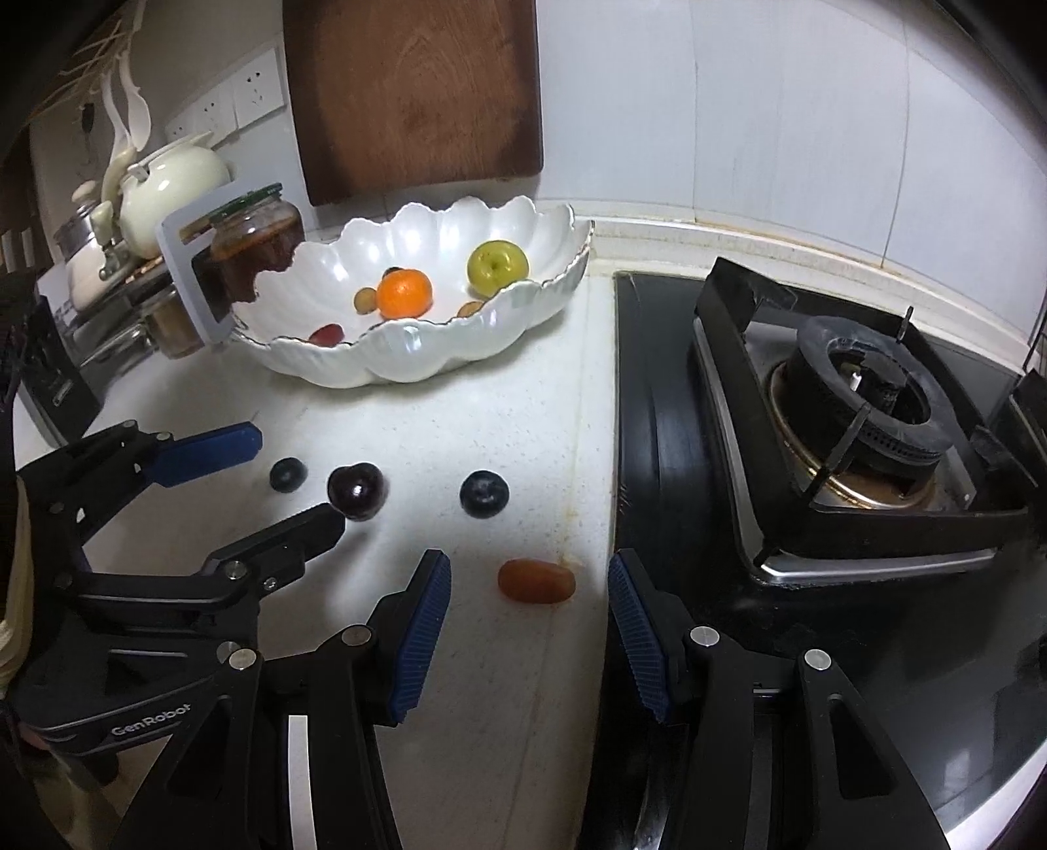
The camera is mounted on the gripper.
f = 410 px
gripper aperture needed for the dark blue round fruit at (484, 494)? In inches, please. Roughly is fine. Digits only. 1
depth check: the small orange-red fruit at (537, 581) vs the dark blue round fruit at (484, 494), which is farther dark blue round fruit
what depth is the smaller dark berry at (287, 473) at
In inches, please. Roughly is fine. Digits only. 8
